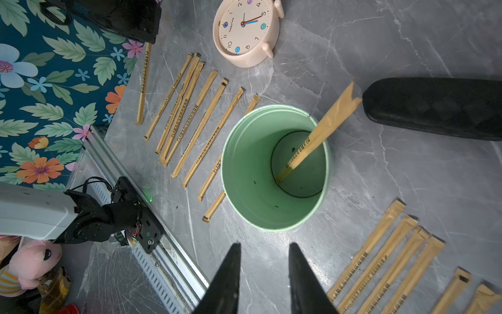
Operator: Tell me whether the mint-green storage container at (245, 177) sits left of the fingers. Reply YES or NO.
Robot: YES
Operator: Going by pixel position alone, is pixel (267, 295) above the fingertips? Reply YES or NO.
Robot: NO.
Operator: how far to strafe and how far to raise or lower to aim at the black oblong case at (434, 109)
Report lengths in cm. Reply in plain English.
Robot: 20 cm right and 4 cm up to line up with the black oblong case at (434, 109).
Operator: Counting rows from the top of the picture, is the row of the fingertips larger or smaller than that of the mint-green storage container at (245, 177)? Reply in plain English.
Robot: The row number is larger for the fingertips.
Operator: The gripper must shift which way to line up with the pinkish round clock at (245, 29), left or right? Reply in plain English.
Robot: Left, judging by the image.
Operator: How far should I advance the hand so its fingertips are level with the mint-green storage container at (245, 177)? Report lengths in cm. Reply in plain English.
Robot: 12 cm in the pointing direction.
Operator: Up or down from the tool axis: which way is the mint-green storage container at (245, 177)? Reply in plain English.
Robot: To aim directly at the mint-green storage container at (245, 177), the end effector must shift, in its own frame, down.
